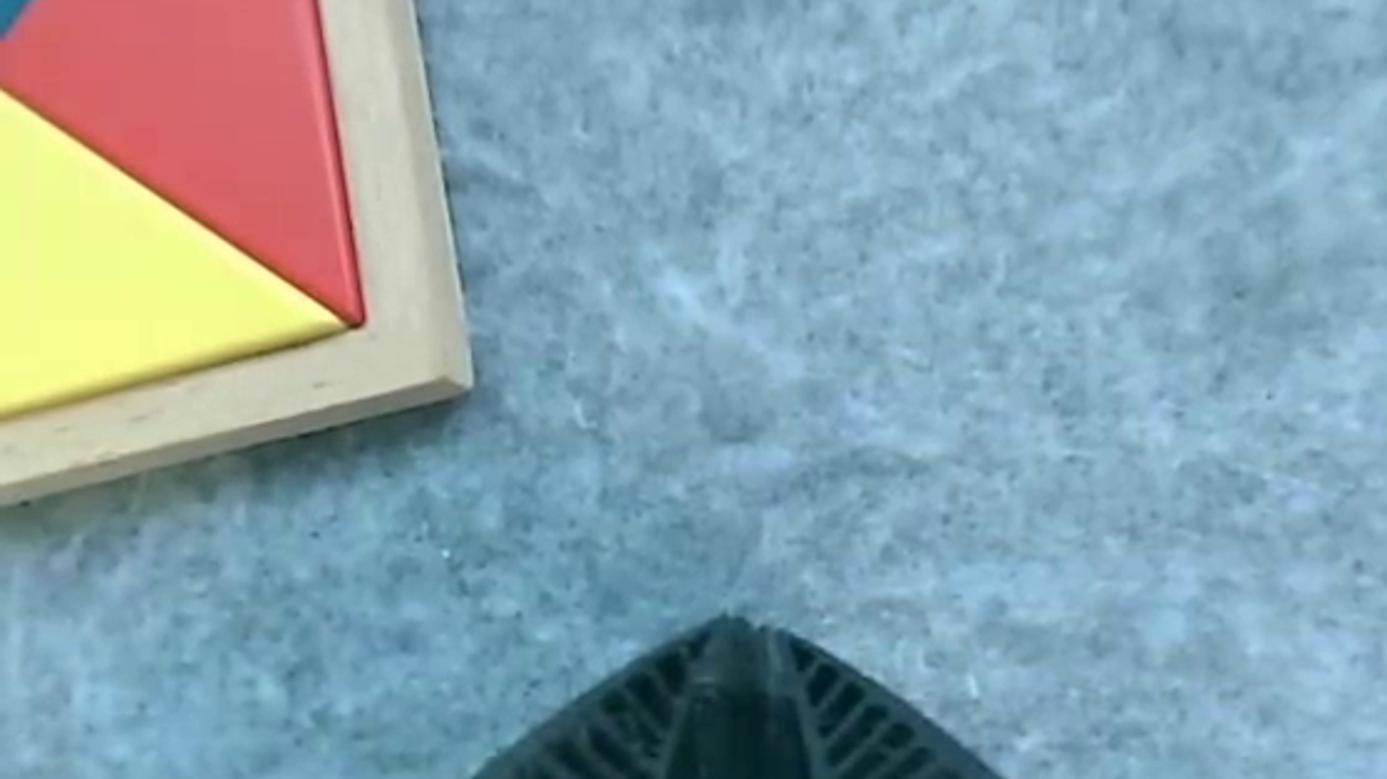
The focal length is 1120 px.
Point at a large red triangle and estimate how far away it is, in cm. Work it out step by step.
Position in the image: (167, 43)
Edges: (42, 115), (325, 73)
Apparent size = sqrt((325 - 42)^2 + (115 - 73)^2) = 286 px
True size: about 3.9 cm
Distance from the camera = focal length * true size / apparent size = 1120 * 3.9 / 286 = 15.3 cm
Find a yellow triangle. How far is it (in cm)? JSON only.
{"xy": [125, 291], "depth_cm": 14.2}
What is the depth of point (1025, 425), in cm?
13.5
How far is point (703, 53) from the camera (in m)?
0.15
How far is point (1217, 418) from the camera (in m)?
0.13
